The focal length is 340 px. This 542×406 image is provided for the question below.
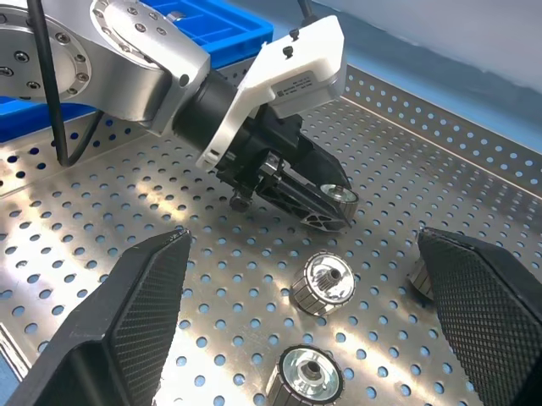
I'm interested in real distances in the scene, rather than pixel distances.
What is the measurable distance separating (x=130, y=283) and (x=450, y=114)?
1.543ft

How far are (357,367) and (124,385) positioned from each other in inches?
8.33

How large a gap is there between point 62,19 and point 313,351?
23.0cm

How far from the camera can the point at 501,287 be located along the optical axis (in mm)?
67

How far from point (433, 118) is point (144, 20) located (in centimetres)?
38.6

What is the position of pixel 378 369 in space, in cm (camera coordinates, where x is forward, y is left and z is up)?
(23.7, -7.8, -11.7)

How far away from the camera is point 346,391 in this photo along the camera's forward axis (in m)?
0.23

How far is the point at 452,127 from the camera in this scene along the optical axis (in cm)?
43.7

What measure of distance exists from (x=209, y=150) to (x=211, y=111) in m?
0.03

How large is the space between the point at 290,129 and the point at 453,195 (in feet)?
0.81

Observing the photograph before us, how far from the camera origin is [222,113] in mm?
221

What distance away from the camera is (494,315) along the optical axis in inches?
2.71

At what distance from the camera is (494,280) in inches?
2.72

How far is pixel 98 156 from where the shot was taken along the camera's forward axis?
34.6 cm

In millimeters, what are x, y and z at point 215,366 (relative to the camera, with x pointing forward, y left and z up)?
(221, 34, -107)

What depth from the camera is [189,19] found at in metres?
0.47

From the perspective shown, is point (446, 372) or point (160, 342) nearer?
point (160, 342)

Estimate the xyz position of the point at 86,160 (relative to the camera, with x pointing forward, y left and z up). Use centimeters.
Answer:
(33.9, 18.4, 4.5)

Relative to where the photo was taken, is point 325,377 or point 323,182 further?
point 323,182

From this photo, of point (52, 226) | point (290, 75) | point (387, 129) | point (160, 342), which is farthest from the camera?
point (387, 129)

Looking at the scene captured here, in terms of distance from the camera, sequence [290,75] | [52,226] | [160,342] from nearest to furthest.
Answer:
[160,342] < [290,75] < [52,226]

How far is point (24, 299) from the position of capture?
0.24m
